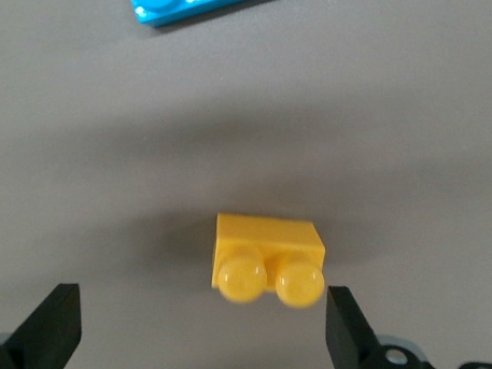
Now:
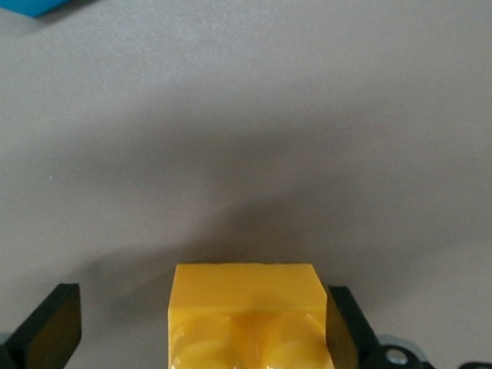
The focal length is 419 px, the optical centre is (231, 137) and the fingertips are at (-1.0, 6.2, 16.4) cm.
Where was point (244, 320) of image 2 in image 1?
[266, 250]
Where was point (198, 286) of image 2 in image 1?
[236, 226]
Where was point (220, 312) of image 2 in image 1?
[250, 243]
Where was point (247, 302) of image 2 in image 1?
[268, 239]
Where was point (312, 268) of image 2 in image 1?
[313, 226]
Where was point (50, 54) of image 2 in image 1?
[159, 54]
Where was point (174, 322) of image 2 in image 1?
[220, 246]
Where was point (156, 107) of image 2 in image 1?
[224, 100]
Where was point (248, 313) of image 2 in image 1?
[269, 246]
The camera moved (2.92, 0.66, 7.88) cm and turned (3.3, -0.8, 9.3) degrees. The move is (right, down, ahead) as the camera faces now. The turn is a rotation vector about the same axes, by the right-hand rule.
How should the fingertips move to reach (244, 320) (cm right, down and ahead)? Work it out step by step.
Match in image 1: (266, 250)
Lens distortion: small
With the camera's turn undone = (266, 250) rotated by (-3.3, 0.8, -9.3) degrees = (293, 269)
Shift in y = 269 - 320 = -51 px
Pixels from centre = 269 - 137 = 132 px
Depth = (focal length * move down - pixels from centre * move ahead) / shift = (419 * 0.66 - 132 * 7.88) / (-51) = (276.54 - 1040.16) / (-51) = -763.62 / (-51) = 15.0 cm
Right of the camera = (x - centre x) * depth / focal length = (244 - 231) * 15.0 / 419 = 0.5 cm
Down from the camera = (y - centre y) * depth / focal length = (320 - 137) * 15.0 / 419 = 6.6 cm
From the fingertips = (right, down, depth) - fingertips = (0.5, 6.6, 15.0) - (-1.0, 6.2, 16.4) = (1.5, 0.4, -1.4) cm
If I closed now, would that point be between the fingertips? yes
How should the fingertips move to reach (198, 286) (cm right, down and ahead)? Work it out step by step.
Match in image 1: (236, 226)
Lens distortion: small
With the camera's turn undone = (236, 226) rotated by (-3.3, 0.8, -9.3) degrees = (258, 249)
Shift in x = 258 - 198 = 60 px
Pixels from centre = 258 - 231 = 27 px
Depth = (focal length * move right - pixels from centre * move ahead) / shift = (419 * 2.92 - 27 * 7.88) / 60 = (1223.48 - 212.76) / 60 = 1010.72 / 60 = 16.8 cm
Right of the camera = (x - centre x) * depth / focal length = (198 - 231) * 16.8 / 419 = -1.3 cm
Down from the camera = (y - centre y) * depth / focal length = (286 - 137) * 16.8 / 419 = 6.0 cm
From the fingertips = (right, down, depth) - fingertips = (-1.3, 6.0, 16.8) - (-1.0, 6.2, 16.4) = (-0.3, -0.2, 0.4) cm
If I closed now, would that point be between the fingertips? yes
